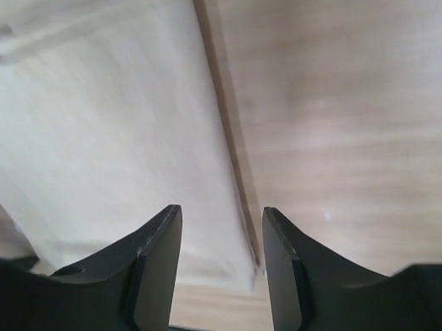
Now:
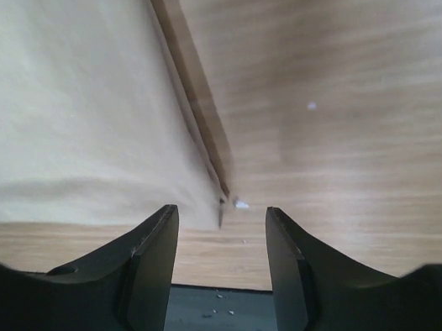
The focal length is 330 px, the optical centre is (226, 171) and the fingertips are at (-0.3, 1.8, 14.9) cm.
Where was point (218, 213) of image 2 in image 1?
[252, 280]
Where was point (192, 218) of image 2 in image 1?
[232, 283]
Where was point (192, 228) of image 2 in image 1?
[228, 288]
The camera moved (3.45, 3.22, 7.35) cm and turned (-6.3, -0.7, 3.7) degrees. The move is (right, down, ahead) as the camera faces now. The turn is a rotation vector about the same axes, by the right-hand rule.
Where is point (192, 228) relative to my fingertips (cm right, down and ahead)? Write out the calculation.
Match in image 1: (228, 288)
Lens distortion: small
Without the rotation = (228, 288) rotated by (6.3, 0.7, -3.7) degrees = (238, 248)
Parallax in x = 238 - 192 = 46 px
Pixels from centre = 238 - 226 = 12 px
Depth = (focal length * move right - pixels from centre * move ahead) / parallax = (330 * 3.45 - 12 * 7.35) / 46 = (1138.5 - 88.2) / 46 = 1050.3 / 46 = 22.8 cm
Right of the camera = (x - centre x) * depth / focal length = (192 - 226) * 22.8 / 330 = -2.3 cm
Down from the camera = (y - centre y) * depth / focal length = (228 - 171) * 22.8 / 330 = 3.9 cm
From the fingertips = (right, down, depth) - fingertips = (-2.3, 3.9, 22.8) - (-0.3, 1.8, 14.9) = (-2.0, 2.1, 7.9) cm
Between the fingers? no
